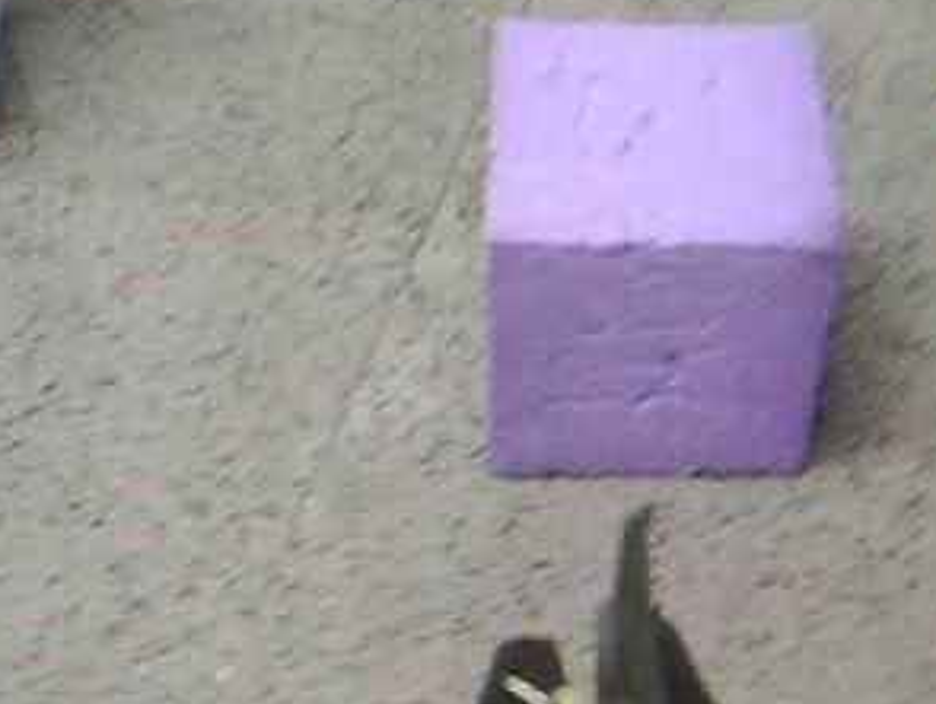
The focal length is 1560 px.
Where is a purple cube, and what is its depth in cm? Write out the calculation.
Pixel: (660, 154)
Edge pixels: (665, 27), (665, 473)
Size in the image = 473 - 27 = 446 px
True size ≈ 8.2 cm
Depth = focal length · true size / size in the image = 1560 · 8.2 / 446 = 28.7 cm
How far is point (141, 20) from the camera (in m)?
0.39
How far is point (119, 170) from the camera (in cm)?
35.1
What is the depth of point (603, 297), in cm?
25.8
